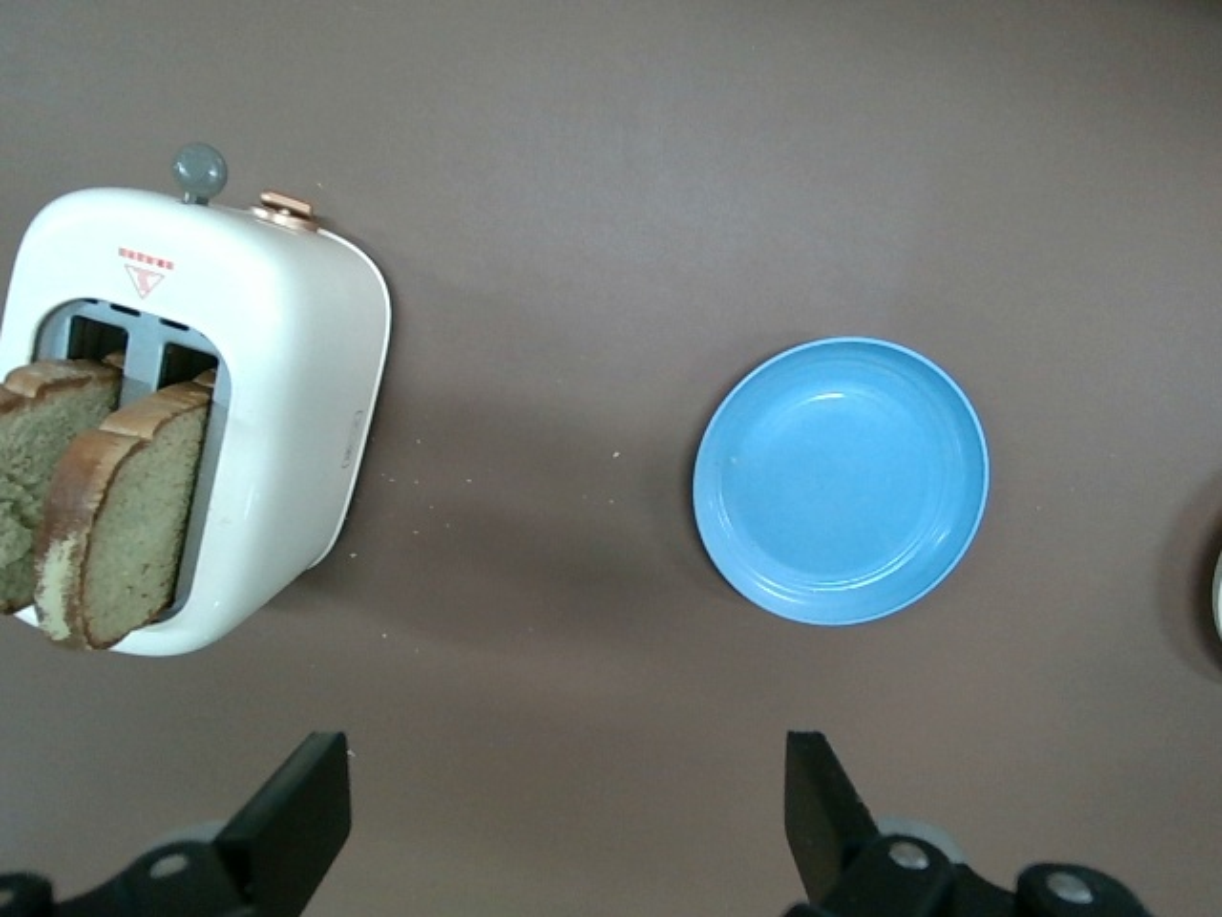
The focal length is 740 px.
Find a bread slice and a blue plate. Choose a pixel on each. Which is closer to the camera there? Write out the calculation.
Bread slice: at (111, 533), depth ≈ 29.5 cm
Blue plate: at (842, 459), depth ≈ 51.2 cm
Comparison: 29.5 < 51.2
Closer to the camera: bread slice
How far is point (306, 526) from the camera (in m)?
0.429
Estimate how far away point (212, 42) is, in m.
0.455
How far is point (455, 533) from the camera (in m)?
0.525
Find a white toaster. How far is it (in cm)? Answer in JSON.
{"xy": [256, 295], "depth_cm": 33.2}
